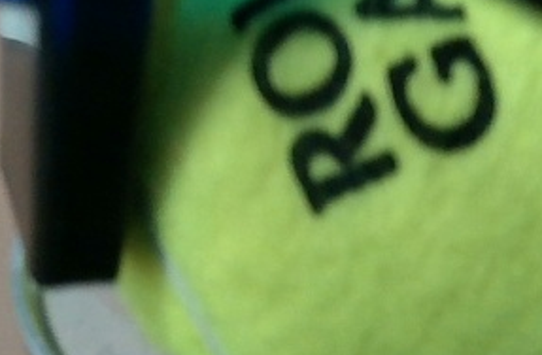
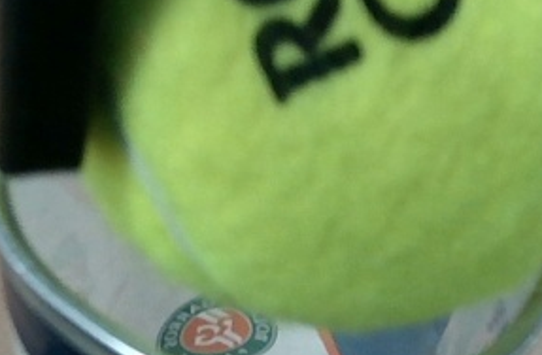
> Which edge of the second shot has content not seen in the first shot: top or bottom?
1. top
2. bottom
2. bottom
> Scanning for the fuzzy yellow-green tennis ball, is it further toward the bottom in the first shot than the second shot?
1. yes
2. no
1. yes
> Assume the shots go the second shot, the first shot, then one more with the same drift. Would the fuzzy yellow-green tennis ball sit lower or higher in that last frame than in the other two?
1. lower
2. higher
1. lower
